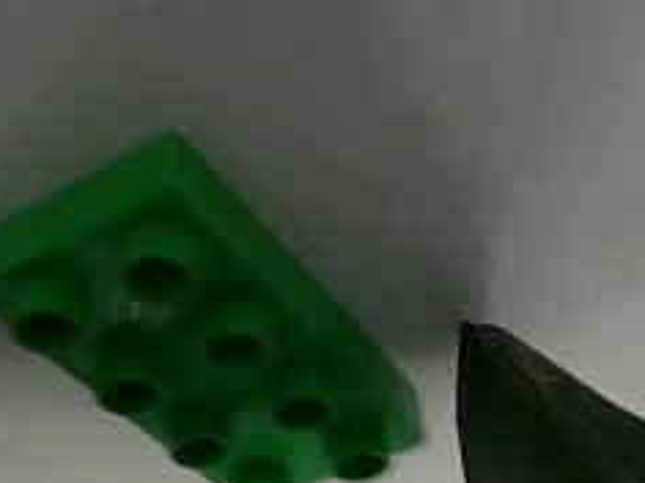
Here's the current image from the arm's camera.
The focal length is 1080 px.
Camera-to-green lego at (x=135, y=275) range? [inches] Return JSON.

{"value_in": 4.9}

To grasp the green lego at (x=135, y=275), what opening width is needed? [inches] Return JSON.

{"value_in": 1.2}

